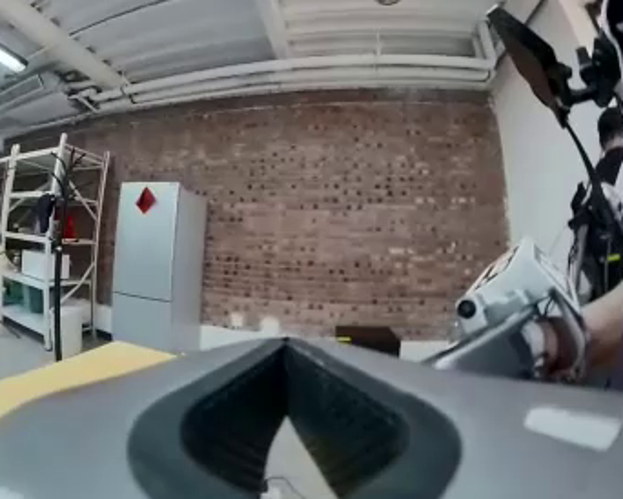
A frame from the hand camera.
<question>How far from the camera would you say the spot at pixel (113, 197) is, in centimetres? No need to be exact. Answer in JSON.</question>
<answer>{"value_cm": 246}</answer>
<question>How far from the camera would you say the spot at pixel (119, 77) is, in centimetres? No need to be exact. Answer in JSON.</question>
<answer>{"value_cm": 221}</answer>
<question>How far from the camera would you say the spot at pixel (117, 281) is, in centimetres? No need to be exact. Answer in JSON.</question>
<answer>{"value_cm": 179}</answer>
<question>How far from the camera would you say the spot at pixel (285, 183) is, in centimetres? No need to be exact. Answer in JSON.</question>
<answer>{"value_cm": 232}</answer>
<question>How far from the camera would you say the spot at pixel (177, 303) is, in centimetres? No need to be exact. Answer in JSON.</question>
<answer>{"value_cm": 190}</answer>
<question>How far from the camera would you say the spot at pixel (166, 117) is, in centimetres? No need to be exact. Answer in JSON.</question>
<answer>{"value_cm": 242}</answer>
